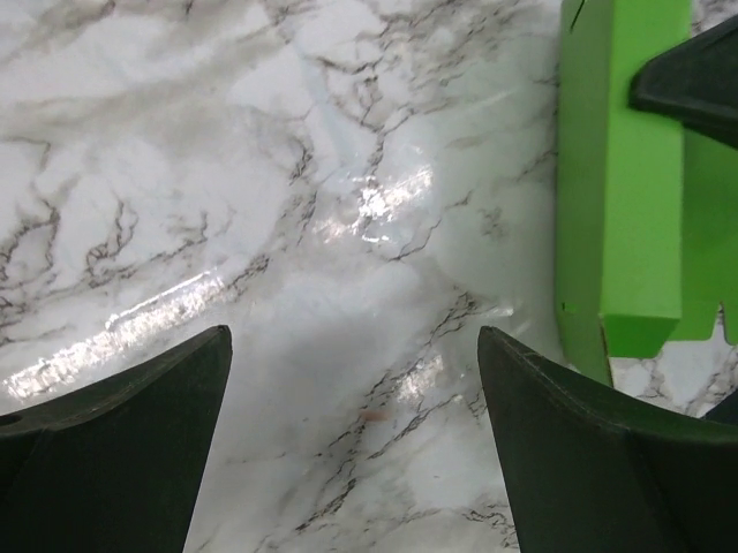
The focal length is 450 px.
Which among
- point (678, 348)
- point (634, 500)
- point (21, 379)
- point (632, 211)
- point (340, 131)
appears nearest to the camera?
point (634, 500)

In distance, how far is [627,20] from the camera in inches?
5.58

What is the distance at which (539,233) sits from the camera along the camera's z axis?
22.4 centimetres

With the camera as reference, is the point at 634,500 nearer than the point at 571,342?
Yes

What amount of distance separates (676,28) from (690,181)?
12.5 centimetres

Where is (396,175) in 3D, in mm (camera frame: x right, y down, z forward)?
(11, -49, 209)

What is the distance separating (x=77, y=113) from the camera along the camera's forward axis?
18.0 centimetres

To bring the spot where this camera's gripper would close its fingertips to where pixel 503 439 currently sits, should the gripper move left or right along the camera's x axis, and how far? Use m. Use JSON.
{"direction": "right", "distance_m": 0.043}

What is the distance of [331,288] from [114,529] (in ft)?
0.410

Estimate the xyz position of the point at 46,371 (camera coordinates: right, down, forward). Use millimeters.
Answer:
(-122, 34, 168)

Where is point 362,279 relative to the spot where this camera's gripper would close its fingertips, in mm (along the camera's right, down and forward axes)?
(2, -20, 51)

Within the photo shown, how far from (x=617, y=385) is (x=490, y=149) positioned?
0.134 metres

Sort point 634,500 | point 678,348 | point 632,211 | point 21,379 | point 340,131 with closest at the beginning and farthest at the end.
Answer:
point 634,500, point 632,211, point 21,379, point 340,131, point 678,348

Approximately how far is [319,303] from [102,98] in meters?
0.123

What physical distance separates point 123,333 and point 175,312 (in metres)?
0.021

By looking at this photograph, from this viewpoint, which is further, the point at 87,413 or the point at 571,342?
the point at 571,342

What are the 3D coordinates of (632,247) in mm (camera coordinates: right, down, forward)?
(83, -11, 143)

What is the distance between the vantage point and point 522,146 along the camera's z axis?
8.94 inches

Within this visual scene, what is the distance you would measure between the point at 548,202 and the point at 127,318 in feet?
0.655

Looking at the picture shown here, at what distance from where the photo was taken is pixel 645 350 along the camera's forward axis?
158 mm

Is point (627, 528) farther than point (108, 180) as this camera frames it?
No

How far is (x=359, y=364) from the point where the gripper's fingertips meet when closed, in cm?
5.0

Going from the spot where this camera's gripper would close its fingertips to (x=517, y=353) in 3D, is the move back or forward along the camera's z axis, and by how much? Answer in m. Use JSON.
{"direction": "back", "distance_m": 0.033}

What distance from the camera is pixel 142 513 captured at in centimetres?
9.3

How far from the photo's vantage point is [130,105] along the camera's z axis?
18.5 centimetres

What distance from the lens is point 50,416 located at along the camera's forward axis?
3.01 inches

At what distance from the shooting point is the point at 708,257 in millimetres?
242
